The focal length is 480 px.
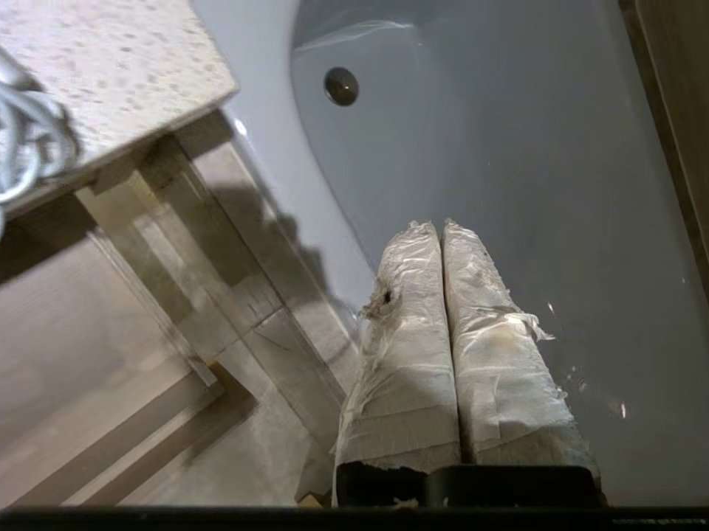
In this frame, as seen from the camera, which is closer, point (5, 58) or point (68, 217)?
point (5, 58)

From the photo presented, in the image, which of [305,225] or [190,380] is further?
[190,380]

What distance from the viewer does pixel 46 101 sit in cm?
22.8

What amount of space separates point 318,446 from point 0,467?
639 millimetres

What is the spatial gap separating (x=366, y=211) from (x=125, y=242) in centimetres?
43.7

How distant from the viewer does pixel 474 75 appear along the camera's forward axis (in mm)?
949

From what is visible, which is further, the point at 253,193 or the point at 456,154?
the point at 456,154

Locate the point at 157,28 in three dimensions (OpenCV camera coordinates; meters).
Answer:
(-0.101, -0.122, 0.253)

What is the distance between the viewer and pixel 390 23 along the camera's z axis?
3.085 ft

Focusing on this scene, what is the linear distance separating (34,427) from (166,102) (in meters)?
0.685

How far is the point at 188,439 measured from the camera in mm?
699

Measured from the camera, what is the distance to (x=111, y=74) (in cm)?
24.6

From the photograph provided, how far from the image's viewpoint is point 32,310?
2.393 ft

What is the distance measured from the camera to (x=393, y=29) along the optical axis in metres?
0.952

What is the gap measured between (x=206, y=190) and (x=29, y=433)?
1.609ft

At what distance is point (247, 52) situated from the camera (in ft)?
1.681

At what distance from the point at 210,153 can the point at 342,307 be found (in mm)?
233

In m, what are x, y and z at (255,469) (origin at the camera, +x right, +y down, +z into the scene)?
(-0.227, 0.475, 1.130)

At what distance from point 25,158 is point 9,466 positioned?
2.288 feet

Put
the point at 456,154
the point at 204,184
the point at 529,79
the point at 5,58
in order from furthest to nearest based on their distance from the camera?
1. the point at 456,154
2. the point at 529,79
3. the point at 204,184
4. the point at 5,58

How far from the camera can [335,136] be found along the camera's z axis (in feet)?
3.033

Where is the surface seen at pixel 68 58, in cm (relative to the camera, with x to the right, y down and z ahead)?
(-13.6, -9.9, 23.8)

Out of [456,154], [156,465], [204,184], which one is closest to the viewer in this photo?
[204,184]
